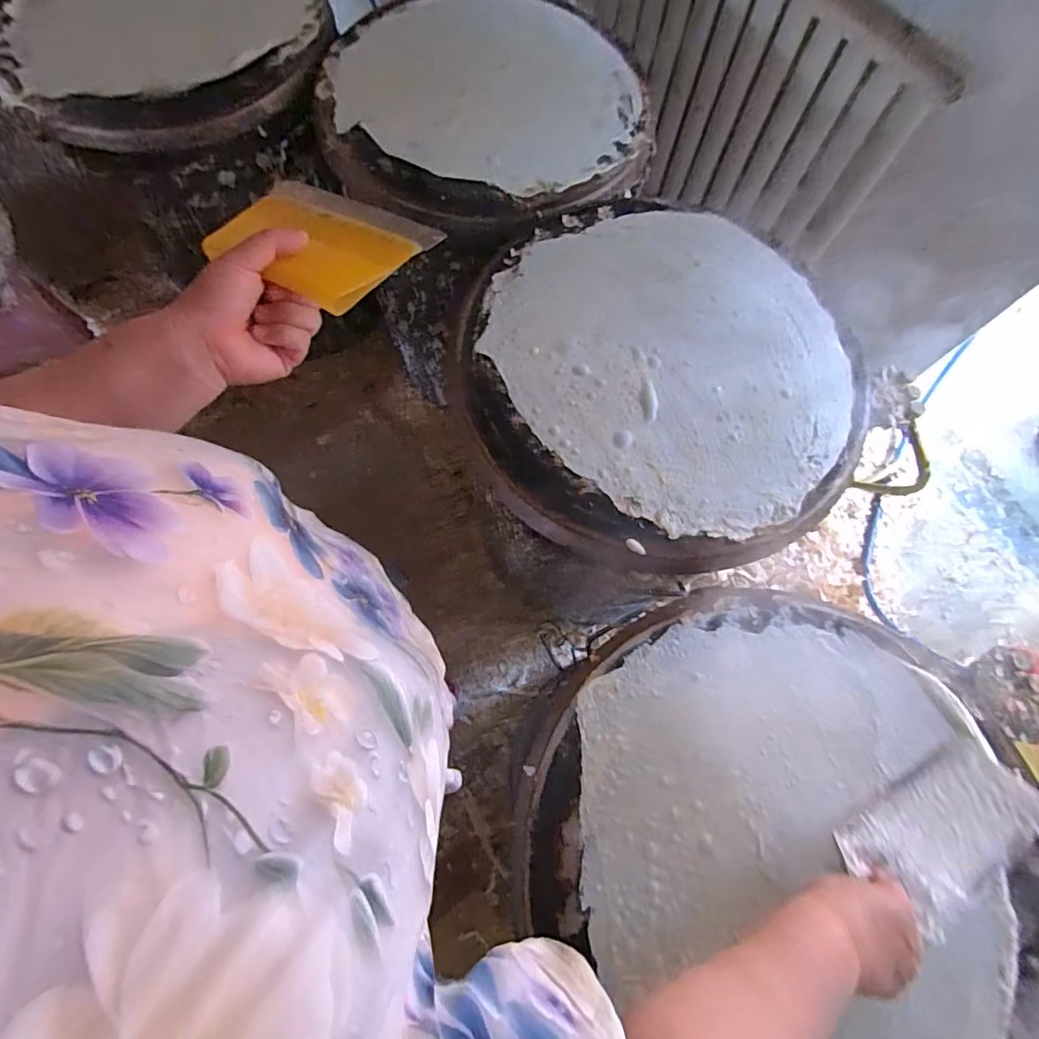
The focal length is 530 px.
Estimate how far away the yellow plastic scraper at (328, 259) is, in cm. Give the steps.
Edges: (203, 249), (445, 237)
True span ~ 18.3 cm
Apparent span = sqrt((445 - 203)**2 + (249 - 237)**2) = 242 px
Depth = focal length * true span / apparent span = 530 * 18.3 / 242 = 40.1 cm
